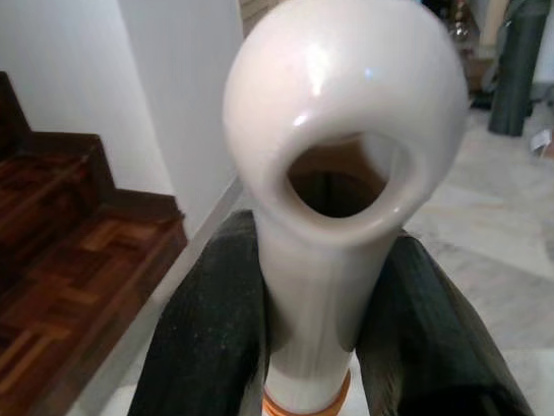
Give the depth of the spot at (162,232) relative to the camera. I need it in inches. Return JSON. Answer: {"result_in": 39.6}
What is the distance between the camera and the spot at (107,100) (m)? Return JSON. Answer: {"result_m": 0.903}
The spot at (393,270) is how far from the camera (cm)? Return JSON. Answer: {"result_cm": 7.4}
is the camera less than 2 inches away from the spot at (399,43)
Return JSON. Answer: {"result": false}
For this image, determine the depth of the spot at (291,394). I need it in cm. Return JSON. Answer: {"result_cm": 9.4}
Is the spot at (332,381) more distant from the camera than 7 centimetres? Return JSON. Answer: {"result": true}
